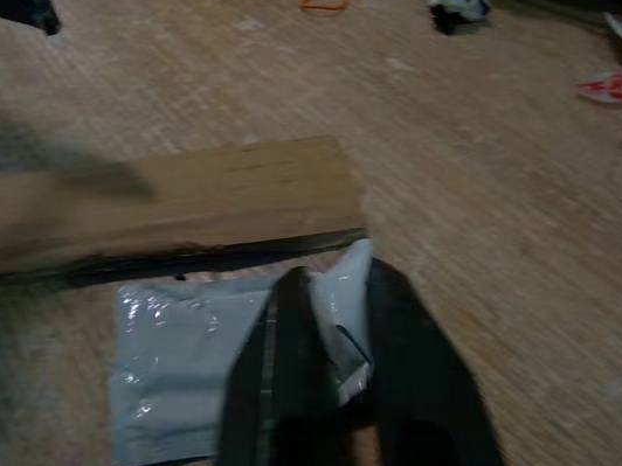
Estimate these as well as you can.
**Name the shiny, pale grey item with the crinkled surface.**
a plastic packet or wrapper

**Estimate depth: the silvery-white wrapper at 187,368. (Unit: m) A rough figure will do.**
0.10 metres

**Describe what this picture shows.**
Dark gripper fingers hold a corner of a shiny grey packet beside a flat brown board-like strip, with a few small scraps scattered on a brownish surface in dim light.

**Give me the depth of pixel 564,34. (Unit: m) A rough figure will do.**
0.17 metres

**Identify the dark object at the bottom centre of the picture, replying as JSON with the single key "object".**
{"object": "gripper fingers"}

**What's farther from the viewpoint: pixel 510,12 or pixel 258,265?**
pixel 510,12

